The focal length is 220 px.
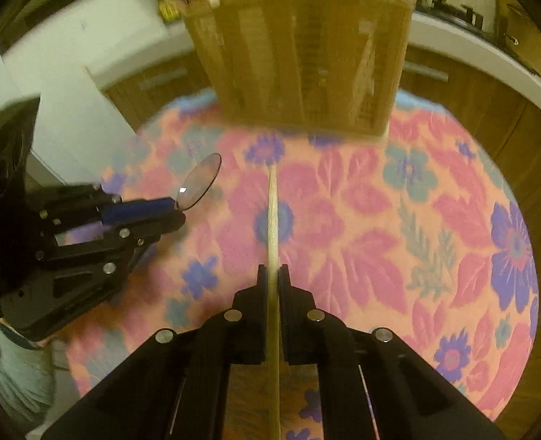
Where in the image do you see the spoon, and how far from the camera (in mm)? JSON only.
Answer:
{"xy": [200, 181], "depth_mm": 157}

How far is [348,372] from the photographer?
0.05 meters

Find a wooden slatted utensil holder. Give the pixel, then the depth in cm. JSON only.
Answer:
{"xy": [303, 60], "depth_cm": 13.5}

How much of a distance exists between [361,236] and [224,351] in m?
0.13

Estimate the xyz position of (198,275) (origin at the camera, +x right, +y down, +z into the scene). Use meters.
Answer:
(-0.056, 0.044, 0.162)

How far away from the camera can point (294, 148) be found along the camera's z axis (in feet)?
0.65

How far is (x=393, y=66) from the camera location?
0.364 ft

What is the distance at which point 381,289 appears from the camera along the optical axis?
0.437 feet

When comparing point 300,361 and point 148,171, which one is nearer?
point 300,361

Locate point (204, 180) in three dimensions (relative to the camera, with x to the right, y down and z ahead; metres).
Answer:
(-0.049, -0.029, 0.156)

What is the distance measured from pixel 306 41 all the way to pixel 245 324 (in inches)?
6.99

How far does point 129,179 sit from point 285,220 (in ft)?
0.67

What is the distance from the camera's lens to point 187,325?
0.478ft

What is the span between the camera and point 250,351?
68 mm

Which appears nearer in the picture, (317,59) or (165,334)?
(165,334)

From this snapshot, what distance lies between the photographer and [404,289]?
129 millimetres

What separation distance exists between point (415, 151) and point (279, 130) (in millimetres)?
142

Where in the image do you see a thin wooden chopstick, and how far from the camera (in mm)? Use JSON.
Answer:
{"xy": [273, 216], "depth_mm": 156}

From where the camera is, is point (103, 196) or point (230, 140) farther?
point (230, 140)

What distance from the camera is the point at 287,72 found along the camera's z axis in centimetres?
15.0
